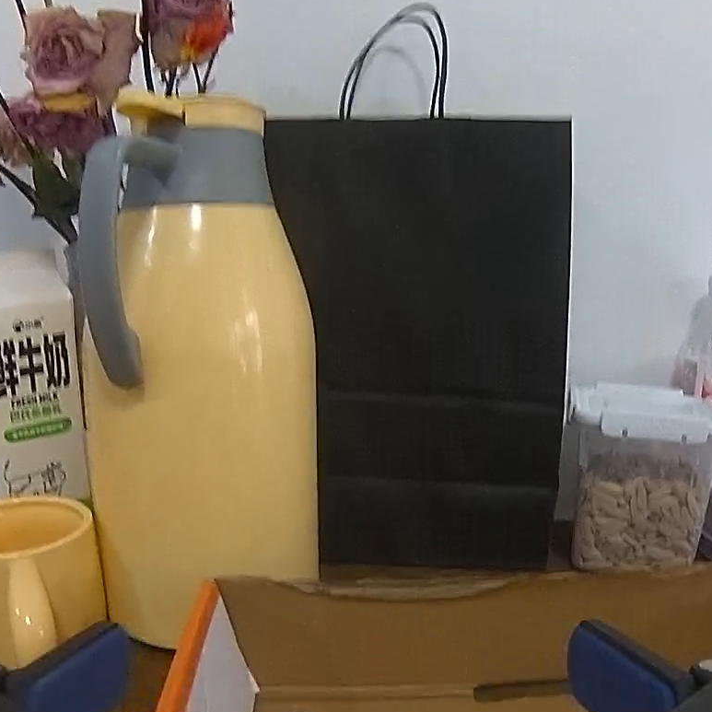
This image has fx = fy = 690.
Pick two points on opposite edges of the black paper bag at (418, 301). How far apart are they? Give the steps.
True size ≈ 32.0 cm
Opposite edges: (418, 120), (418, 564)
Size in pixels = 564 − 120 = 444 px
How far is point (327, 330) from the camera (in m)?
0.481
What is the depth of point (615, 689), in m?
0.114
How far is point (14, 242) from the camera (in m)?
0.587
